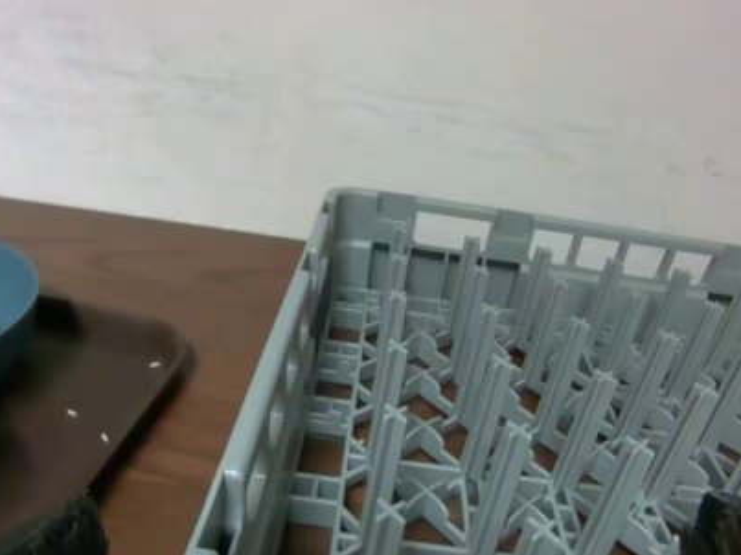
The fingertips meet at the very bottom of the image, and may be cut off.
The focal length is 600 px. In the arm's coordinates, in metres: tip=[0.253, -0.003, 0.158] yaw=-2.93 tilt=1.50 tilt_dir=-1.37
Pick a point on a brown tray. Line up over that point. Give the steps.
Brown tray: pixel (10, 460)
Spot straight below the gripper: below the image
Offset right in the image ~ -0.183 m
Offset up in the image ~ 0.173 m
Image right, in the arm's axes = (cos(yaw), sin(yaw)) = (cos(-2.93), sin(-2.93)) = (-0.978, -0.210)
Image up, in the arm's axes = (-sin(yaw), cos(yaw)) = (0.210, -0.978)
Move = offset right * image right + offset up * image up = -0.183 * (-0.978, -0.210) + 0.173 * (0.210, -0.978) = (0.215, -0.131) m
Goal = tip + move = (0.253, -0.003) + (0.215, -0.131) = (0.468, -0.134) m
Length of the move = sqrt(0.215**2 + (-0.131)**2) = 0.252 m
Lined up to begin with (within 0.02 m)? 0.252 >= 0.02, so no
